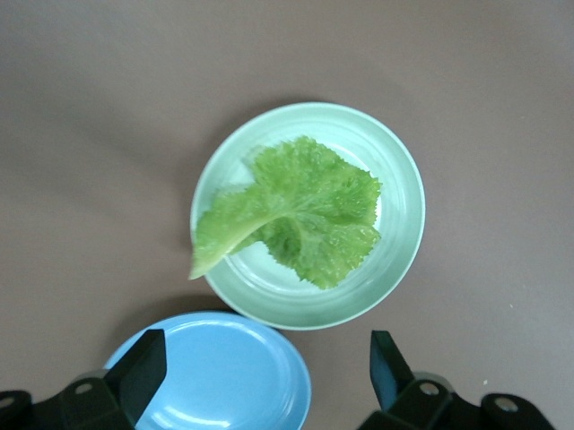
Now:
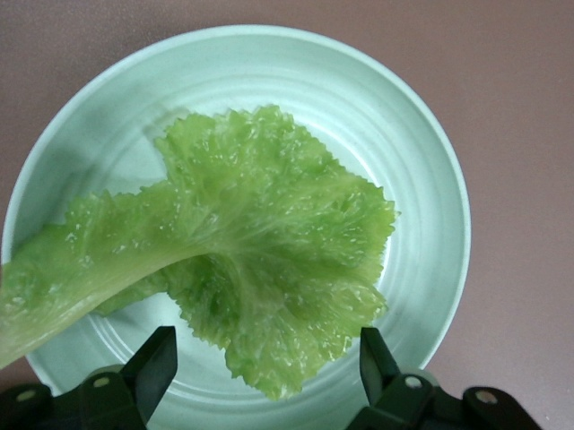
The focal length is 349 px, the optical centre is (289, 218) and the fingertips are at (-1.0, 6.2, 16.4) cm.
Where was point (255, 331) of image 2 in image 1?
[309, 253]
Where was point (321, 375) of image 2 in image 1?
[347, 278]
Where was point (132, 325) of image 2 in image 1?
[244, 260]
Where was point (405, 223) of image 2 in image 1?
[388, 188]
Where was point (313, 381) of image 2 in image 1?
[343, 281]
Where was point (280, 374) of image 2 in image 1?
[325, 276]
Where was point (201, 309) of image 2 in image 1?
[279, 248]
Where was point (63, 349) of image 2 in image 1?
[217, 272]
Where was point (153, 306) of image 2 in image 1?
[254, 249]
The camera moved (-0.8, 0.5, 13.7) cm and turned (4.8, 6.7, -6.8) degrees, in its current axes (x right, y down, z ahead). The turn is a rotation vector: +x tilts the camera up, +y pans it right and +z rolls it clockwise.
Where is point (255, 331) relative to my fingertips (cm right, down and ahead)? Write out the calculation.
Match in image 1: (309, 253)
Lens distortion: small
Corrected for the turn = (309, 253) rotated by (-4.8, -6.7, 6.8) degrees = (262, 283)
Parallax in y = 283 - 331 = -48 px
Pixels from centre = 283 - 218 = 65 px
Depth = (focal length × move down - pixels from centre × move ahead) / parallax = (349 × 0.5 - 65 × 13.7) / (-48) = (174.5 - 890.5) / (-48) = -716 / (-48) = 14.9 cm
Right of the camera = (x - centre x) × depth / focal length = (255 - 289) × 14.9 / 349 = -1.5 cm
Down from the camera = (y - centre y) × depth / focal length = (331 - 218) × 14.9 / 349 = 4.8 cm
Offset = (right, down, depth) - fingertips = (-1.5, 4.8, 14.9) - (-1.0, 6.2, 16.4) = (-0.5, -1.4, -1.5) cm
Would the fingertips close on that exact spot? maybe
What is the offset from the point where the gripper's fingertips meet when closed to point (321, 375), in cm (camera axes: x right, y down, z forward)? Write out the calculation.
Match in image 1: (347, 278)
Lens distortion: small
Corrected for the turn = (347, 278) rotated by (-4.8, -6.7, 6.8) degrees = (297, 312)
Parallax in y = 312 - 375 = -63 px
Pixels from centre = 312 - 218 = 94 px
Depth = (focal length × move down - pixels from centre × move ahead) / parallax = (349 × 0.5 - 94 × 13.7) / (-63) = (174.5 - 1287.8) / (-63) = -1113.3 / (-63) = 17.7 cm
Right of the camera = (x - centre x) × depth / focal length = (321 - 289) × 17.7 / 349 = 1.6 cm
Down from the camera = (y - centre y) × depth / focal length = (375 - 218) × 17.7 / 349 = 8.0 cm
Offset = (right, down, depth) - fingertips = (1.6, 8.0, 17.7) - (-1.0, 6.2, 16.4) = (2.6, 1.8, 1.3) cm
Would the fingertips close on that exact spot? no
